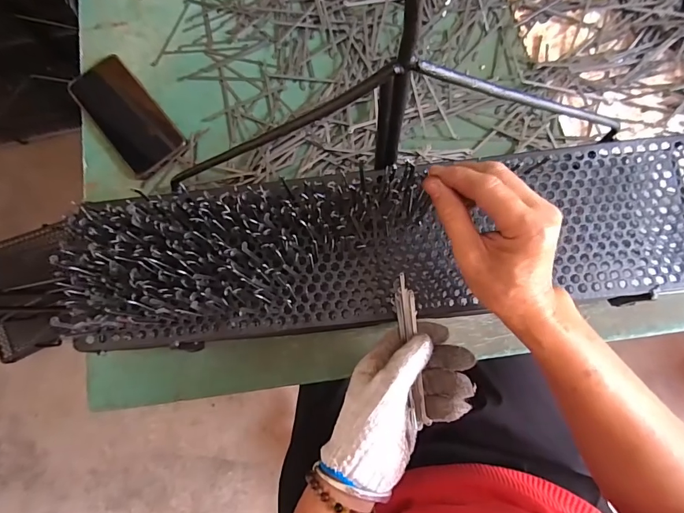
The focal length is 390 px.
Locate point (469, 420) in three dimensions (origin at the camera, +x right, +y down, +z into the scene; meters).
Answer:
(0.148, 0.189, 0.449)

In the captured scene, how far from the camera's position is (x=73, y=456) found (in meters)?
1.000

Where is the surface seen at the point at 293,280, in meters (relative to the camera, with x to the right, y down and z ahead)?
(-0.045, 0.022, 0.363)

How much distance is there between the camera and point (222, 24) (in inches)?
20.37

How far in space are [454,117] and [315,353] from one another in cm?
32.5

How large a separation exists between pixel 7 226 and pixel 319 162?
3.896 feet

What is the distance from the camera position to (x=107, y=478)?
3.319 ft

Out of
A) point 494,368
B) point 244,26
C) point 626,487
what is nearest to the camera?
point 626,487

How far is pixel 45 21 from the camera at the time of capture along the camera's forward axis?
1.032m

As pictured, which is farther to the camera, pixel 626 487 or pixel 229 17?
pixel 229 17

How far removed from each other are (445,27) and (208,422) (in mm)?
1003

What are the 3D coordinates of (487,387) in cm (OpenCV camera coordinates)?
(17.1, 15.3, 45.5)

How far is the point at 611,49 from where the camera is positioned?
1.552ft

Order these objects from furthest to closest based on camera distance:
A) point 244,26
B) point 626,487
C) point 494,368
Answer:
point 244,26
point 494,368
point 626,487

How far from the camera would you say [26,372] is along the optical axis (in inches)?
43.42

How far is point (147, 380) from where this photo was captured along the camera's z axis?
43.8cm

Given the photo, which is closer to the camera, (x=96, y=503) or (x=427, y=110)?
(x=427, y=110)

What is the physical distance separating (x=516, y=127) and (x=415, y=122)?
12.0cm

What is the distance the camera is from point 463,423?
451 mm

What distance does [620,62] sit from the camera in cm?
46.8

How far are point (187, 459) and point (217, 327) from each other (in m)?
0.875

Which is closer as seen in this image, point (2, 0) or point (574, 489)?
point (574, 489)

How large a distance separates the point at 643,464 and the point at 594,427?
3.3 cm
